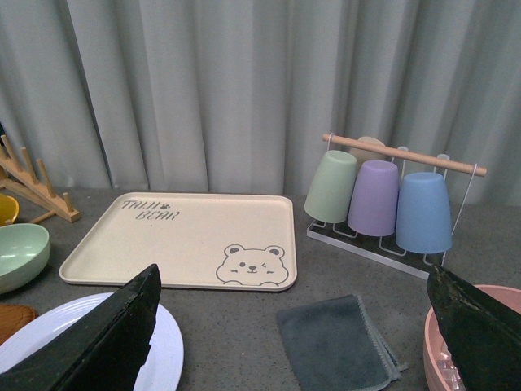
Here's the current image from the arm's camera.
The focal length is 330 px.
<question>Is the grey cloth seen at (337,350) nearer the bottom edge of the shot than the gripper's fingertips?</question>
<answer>yes</answer>
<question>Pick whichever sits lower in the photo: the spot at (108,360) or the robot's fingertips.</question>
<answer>the spot at (108,360)</answer>
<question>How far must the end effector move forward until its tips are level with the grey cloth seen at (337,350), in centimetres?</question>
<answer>~17.1 centimetres</answer>
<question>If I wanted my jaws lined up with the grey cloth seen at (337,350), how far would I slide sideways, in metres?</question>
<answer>right 0.084 metres</answer>
